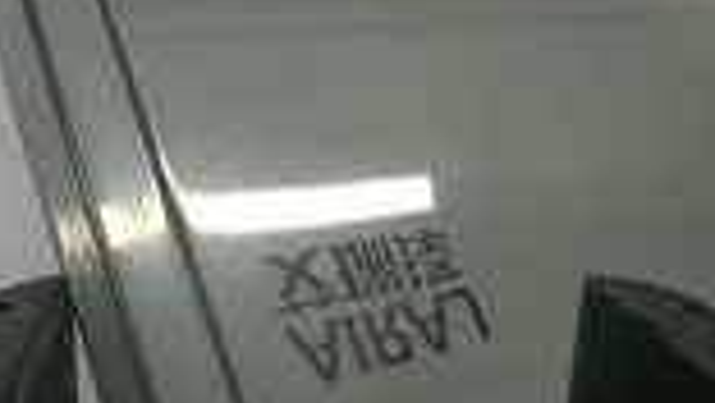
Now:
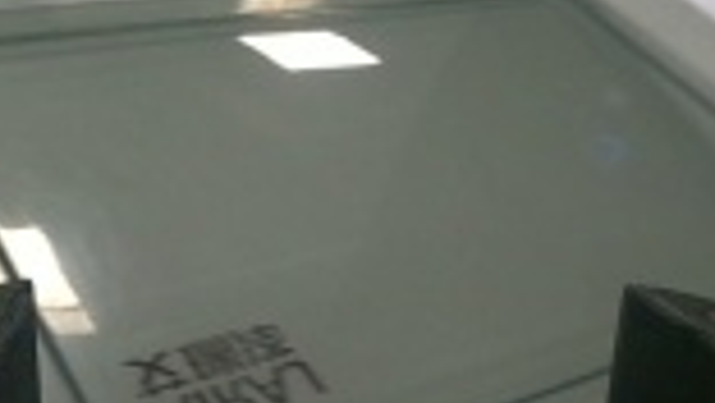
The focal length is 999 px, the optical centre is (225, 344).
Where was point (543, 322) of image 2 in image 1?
hidden
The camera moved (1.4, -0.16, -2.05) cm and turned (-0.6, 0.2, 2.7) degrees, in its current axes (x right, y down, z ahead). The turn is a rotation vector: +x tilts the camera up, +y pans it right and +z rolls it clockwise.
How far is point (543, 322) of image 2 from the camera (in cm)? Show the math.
In image 1: hidden, so can't triangulate
Estimated depth ≈ 19.1 cm
